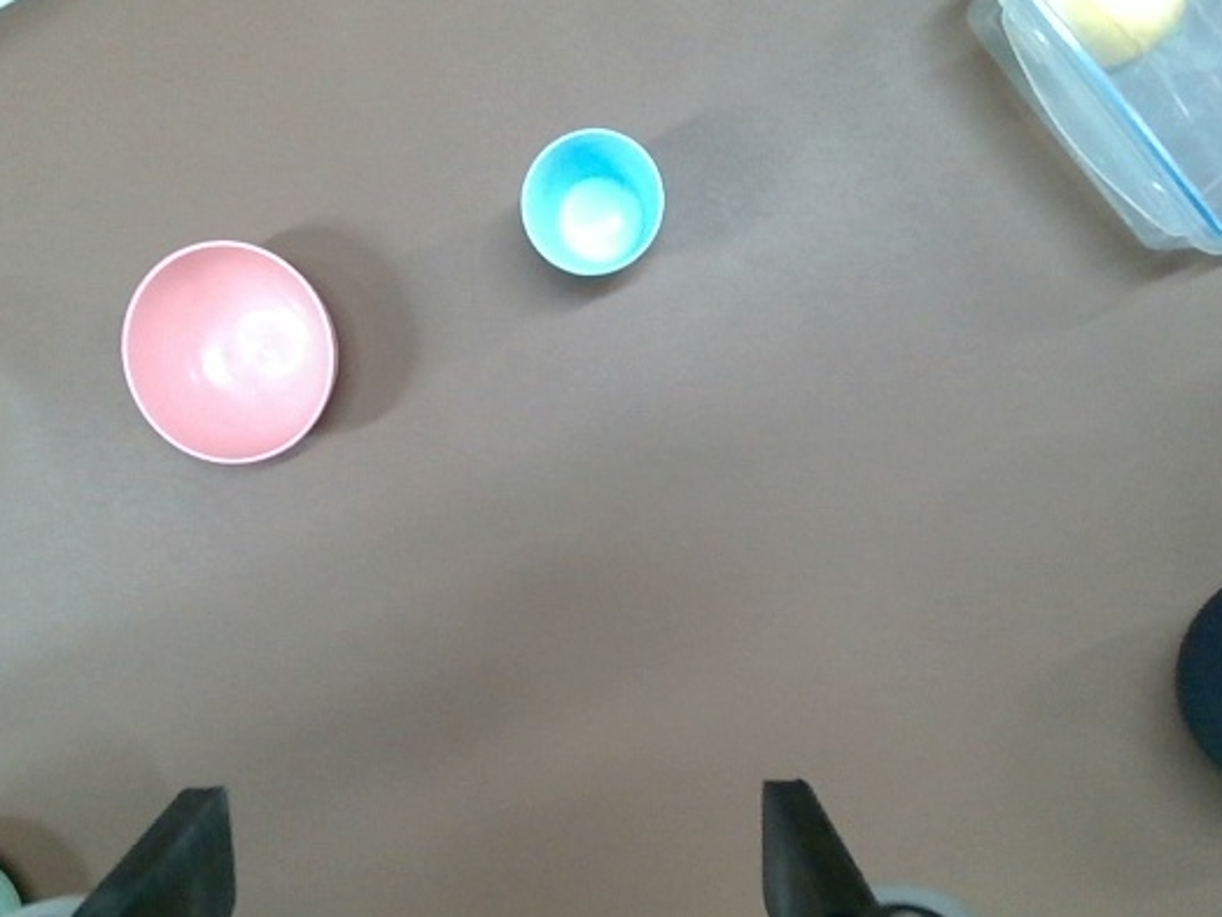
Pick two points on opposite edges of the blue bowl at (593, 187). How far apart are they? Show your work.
Physical size ~ 8.4 cm
Edges: (592, 129), (592, 274)
Apparent size = 274 - 129 = 145 px
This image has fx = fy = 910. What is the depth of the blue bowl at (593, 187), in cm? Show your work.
Distance from the camera = focal length * physical size / apparent size = 910 * 8.4 / 145 = 52.7 cm
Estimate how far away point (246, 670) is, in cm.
62.8
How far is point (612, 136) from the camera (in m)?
0.497
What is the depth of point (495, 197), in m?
0.562
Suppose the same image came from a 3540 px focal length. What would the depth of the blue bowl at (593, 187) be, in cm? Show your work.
Distance from the camera = focal length * physical size / apparent size = 3540 * 8.4 / 145 = 205.1 cm
